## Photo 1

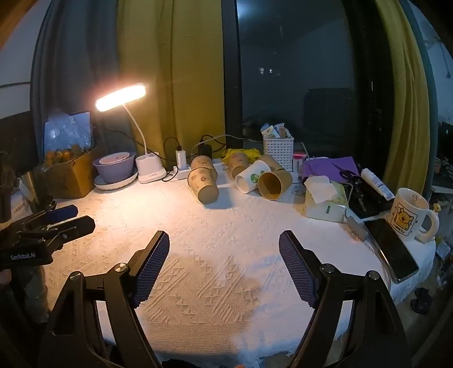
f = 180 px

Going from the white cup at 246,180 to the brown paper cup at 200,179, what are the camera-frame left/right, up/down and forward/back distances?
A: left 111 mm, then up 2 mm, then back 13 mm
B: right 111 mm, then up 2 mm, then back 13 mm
A
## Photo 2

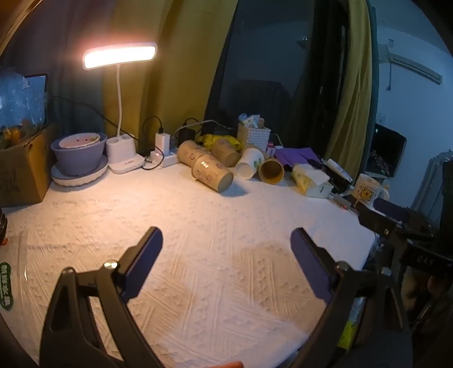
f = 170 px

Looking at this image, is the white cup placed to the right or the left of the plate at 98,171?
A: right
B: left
A
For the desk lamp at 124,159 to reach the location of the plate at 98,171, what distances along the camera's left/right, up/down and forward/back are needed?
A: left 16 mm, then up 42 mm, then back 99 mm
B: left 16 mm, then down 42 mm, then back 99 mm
B
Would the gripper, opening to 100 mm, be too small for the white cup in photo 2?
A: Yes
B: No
B
